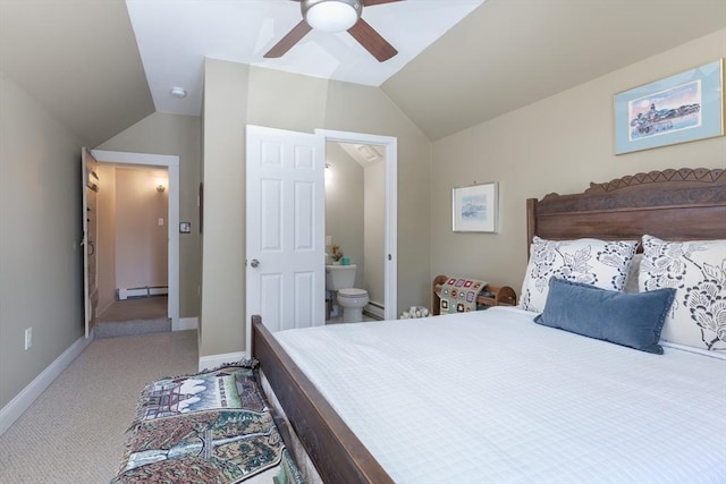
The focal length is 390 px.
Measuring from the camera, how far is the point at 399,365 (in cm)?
146

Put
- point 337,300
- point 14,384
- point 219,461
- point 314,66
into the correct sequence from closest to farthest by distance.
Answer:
point 219,461 → point 14,384 → point 314,66 → point 337,300

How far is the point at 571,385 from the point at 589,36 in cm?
214

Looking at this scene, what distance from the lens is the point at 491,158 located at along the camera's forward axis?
11.5 ft

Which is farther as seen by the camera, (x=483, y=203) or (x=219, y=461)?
(x=483, y=203)

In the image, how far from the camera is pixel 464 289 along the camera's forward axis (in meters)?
3.41

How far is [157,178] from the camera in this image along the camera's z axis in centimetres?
666

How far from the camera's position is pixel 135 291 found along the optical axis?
6.48 metres

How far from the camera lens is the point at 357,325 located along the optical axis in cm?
210

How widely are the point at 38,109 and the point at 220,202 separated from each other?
1405mm

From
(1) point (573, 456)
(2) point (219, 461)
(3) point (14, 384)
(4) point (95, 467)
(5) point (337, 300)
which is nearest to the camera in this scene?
(1) point (573, 456)

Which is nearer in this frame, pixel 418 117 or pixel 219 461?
pixel 219 461

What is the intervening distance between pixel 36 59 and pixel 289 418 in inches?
108

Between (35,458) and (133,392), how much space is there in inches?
32.6

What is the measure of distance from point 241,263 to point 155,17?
191cm

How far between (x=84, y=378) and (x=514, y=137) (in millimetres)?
4052

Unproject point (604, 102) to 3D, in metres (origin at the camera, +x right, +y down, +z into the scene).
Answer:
(1.57, -0.91, 2.54)

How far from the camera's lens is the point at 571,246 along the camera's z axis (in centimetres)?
229

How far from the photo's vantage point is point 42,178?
2971mm

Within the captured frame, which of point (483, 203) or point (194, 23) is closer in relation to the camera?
point (194, 23)

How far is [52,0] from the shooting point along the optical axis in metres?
2.11

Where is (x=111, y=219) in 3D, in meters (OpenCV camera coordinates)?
(-3.93, -0.36, 6.10)

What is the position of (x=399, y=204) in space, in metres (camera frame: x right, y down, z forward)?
(0.39, -0.40, 4.16)
